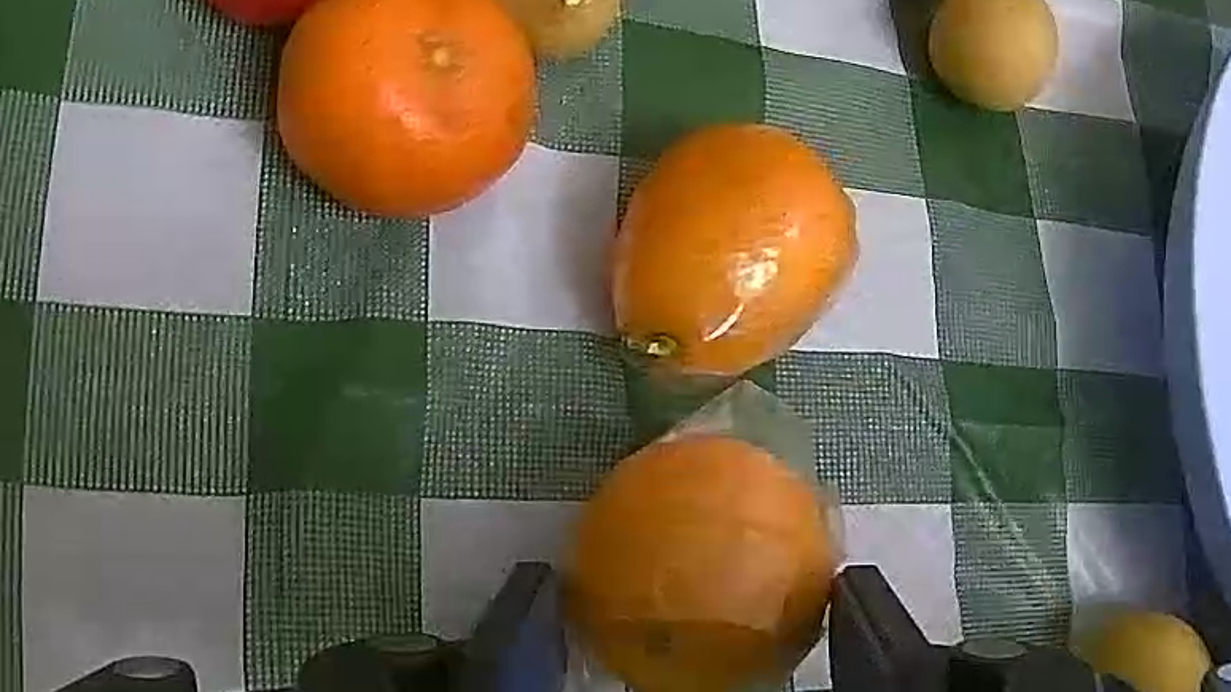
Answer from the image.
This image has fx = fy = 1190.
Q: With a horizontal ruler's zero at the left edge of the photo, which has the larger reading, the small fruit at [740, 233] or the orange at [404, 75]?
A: the small fruit
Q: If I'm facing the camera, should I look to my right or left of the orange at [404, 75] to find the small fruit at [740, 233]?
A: left
